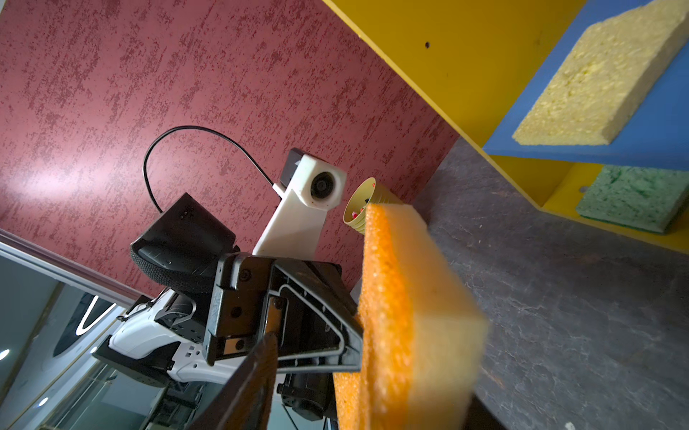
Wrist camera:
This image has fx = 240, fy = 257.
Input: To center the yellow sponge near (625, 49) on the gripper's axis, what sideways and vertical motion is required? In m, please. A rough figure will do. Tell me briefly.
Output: You'd move 0.23 m right and 0.11 m up.
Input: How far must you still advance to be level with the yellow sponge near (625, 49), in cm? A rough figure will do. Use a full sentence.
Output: In the gripper's forward direction, the gap from the tips to the yellow sponge near (625, 49) measures 16 cm.
